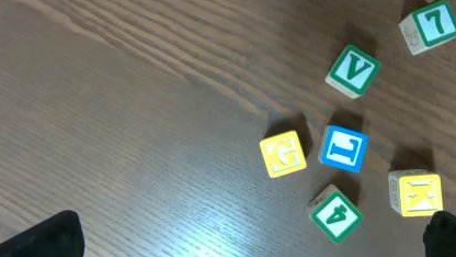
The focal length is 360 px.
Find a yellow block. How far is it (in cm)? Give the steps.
Location: (281, 146)
Edge pixels: (277, 135), (288, 173)
Size in pixels = √((288 - 277)² + (173 - 135)²) = 40 px
True size ≈ 3.0 cm
Distance = focal length · true size / size in pixels = 360 · 3.0 / 40 = 27.0 cm
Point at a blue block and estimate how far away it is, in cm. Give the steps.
Location: (343, 144)
Edge pixels: (321, 143), (364, 154)
Size in pixels = √((364 - 321)² + (154 - 143)²) = 44 px
True size ≈ 3.3 cm
Distance = focal length · true size / size in pixels = 360 · 3.3 / 44 = 27.0 cm
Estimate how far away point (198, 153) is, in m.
0.312
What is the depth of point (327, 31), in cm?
30.7
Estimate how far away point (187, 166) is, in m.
0.312
